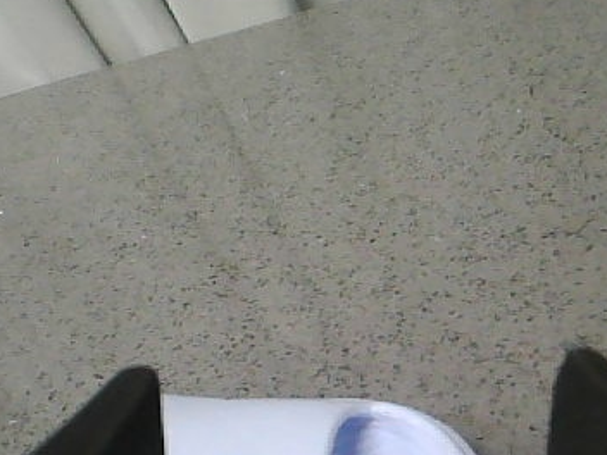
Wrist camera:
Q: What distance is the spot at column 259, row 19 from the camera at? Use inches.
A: 25.7 inches
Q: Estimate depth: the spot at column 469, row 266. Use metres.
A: 0.364 metres
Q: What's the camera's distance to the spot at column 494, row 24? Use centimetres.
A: 51.3 centimetres
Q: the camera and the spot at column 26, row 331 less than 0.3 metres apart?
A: Nope
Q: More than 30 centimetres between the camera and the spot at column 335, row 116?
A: Yep
